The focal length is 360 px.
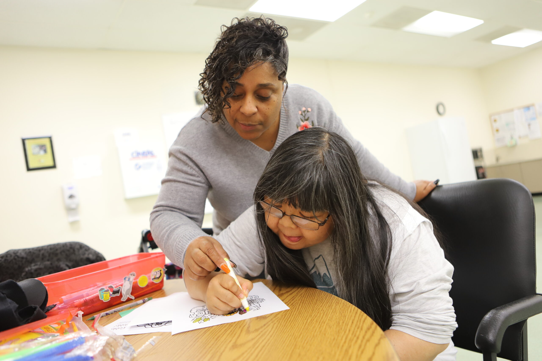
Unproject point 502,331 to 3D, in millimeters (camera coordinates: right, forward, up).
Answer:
(495, 769, -323)

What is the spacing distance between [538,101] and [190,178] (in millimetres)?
7298

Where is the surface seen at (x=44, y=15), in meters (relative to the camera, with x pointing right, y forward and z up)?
(-1.75, 2.78, 1.27)

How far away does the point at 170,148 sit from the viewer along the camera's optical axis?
1265 millimetres

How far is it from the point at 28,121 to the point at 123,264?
9.09ft

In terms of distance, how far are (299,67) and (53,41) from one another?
2797mm

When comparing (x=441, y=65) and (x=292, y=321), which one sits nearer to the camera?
(x=292, y=321)

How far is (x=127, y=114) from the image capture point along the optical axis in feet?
11.8

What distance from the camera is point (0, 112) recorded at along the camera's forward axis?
3090 mm

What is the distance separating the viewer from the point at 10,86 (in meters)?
3.13

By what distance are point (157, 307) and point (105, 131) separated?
2.98m

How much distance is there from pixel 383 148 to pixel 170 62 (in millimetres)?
3225

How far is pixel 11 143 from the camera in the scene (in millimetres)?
3119

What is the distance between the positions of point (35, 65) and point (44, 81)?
0.16 metres

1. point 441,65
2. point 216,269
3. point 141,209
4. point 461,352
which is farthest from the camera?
point 441,65

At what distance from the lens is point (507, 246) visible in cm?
92

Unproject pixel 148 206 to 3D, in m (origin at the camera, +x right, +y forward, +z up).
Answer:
(-1.24, 3.62, -0.26)

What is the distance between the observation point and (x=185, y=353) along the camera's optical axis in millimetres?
634

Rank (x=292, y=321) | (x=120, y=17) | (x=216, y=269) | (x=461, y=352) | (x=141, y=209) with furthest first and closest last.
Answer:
1. (x=141, y=209)
2. (x=120, y=17)
3. (x=461, y=352)
4. (x=216, y=269)
5. (x=292, y=321)

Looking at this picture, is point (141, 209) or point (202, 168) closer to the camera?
point (202, 168)

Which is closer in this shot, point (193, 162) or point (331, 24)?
point (193, 162)

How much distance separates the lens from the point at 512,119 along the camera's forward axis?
6691 millimetres

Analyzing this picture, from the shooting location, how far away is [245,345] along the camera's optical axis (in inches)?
24.9
